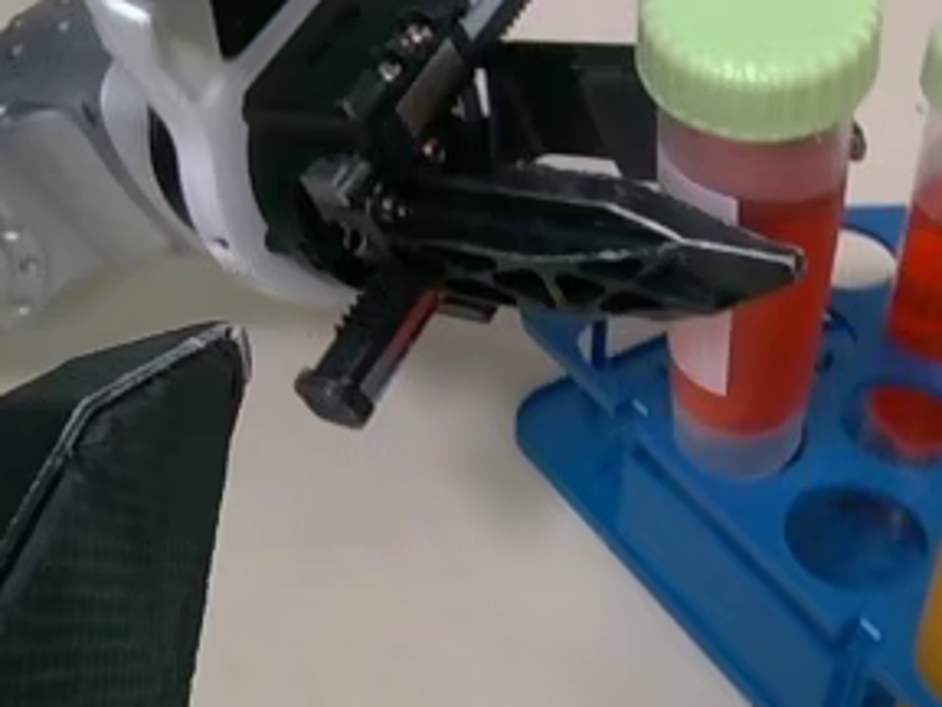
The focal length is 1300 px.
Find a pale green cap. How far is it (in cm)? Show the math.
Pixel: (760, 18)
Edges: (639, 34), (881, 34)
Size in pixels = 881 - 639 = 242 px
Actual size ≈ 3.9 cm
Depth = focal length × actual size / size in pixels = 1300 × 3.9 / 242 = 21.0 cm
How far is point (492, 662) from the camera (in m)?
0.284
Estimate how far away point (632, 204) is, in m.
0.224
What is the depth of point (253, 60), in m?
0.241
